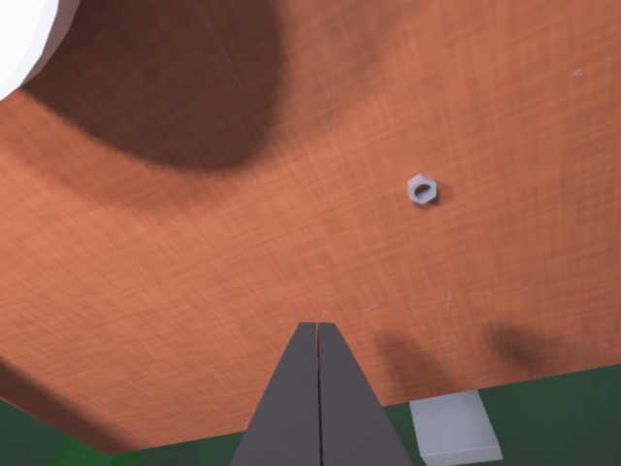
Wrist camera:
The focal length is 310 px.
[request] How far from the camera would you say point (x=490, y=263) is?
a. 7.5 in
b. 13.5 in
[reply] a
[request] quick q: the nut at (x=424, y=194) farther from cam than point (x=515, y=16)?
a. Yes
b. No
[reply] a
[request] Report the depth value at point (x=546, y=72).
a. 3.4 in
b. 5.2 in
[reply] b
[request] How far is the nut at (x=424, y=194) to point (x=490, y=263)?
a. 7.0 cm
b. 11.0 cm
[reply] a
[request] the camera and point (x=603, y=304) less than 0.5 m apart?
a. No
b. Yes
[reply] b
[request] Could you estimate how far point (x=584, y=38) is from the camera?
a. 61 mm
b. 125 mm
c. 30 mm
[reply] b
